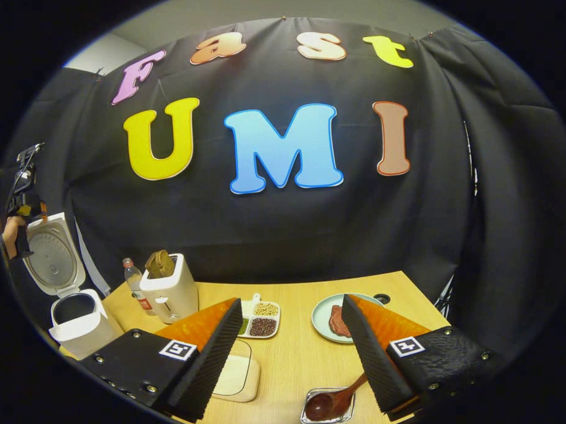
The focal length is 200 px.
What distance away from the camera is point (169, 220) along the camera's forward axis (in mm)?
642

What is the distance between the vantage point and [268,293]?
58.6 centimetres

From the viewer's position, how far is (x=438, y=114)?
1.642ft

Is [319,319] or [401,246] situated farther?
[401,246]

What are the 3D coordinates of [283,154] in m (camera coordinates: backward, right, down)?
(-0.591, 0.001, -0.204)

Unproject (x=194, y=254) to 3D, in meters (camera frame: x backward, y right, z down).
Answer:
(-0.672, -0.333, 0.178)

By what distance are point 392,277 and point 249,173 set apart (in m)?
0.635

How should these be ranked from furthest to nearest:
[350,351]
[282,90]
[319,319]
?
[282,90] → [319,319] → [350,351]

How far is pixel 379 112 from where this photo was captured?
0.544 m

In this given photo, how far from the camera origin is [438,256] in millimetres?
607

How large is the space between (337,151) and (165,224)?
26.36 inches

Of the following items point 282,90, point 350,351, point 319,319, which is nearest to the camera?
point 350,351

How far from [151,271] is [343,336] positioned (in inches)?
21.02

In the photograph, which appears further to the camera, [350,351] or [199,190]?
[199,190]

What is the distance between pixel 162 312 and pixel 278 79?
2.899 ft

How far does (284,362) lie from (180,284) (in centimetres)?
34.0

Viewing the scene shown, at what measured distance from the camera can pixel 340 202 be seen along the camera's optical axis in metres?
0.623

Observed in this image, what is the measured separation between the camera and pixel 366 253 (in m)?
0.663

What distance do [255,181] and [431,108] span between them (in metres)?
0.772

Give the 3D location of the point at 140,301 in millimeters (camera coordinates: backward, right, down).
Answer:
(-417, -435, 299)

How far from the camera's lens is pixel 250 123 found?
0.568 m
